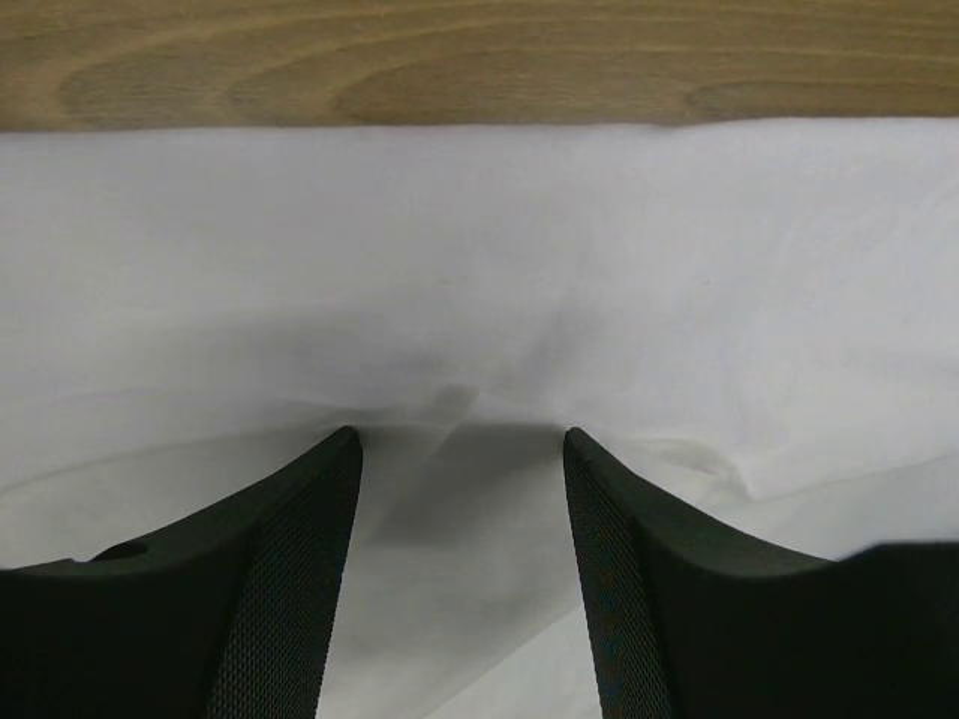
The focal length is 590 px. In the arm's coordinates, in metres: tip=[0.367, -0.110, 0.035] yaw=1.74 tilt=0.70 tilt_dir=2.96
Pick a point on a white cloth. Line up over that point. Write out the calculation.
White cloth: at (727, 298)
Spot straight below the gripper: (445, 422)
Gap right in the image: about 0.089 m
Gap up in the image: about 0.032 m
Image right, in the arm's axes = (cos(yaw), sin(yaw)) = (cos(1.74), sin(1.74)) = (-0.168, 0.986)
Image up, in the arm's axes = (-sin(yaw), cos(yaw)) = (-0.986, -0.168)
Move = gap right * image right + gap up * image up = 0.089 * (-0.168, 0.986) + 0.032 * (-0.986, -0.168) = (-0.047, 0.082) m
New position = tip + move = (0.367, -0.110) + (-0.047, 0.082) = (0.320, -0.028) m
Distance to move = sqrt((-0.047)^2 + 0.082^2) = 0.095 m
Lined up before moving (within 0.02 m)? 0.095 >= 0.02, so no
